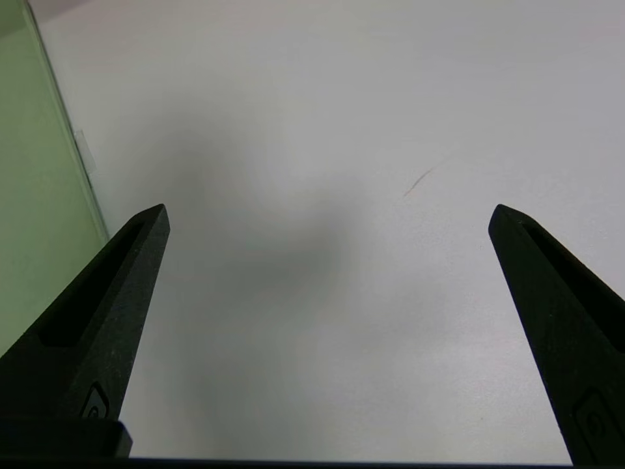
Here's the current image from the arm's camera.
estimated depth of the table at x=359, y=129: 272 mm
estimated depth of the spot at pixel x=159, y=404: 270 mm
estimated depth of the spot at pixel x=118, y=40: 289 mm
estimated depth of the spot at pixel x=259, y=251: 271 mm
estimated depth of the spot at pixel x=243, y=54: 281 mm
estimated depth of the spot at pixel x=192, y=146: 279 mm
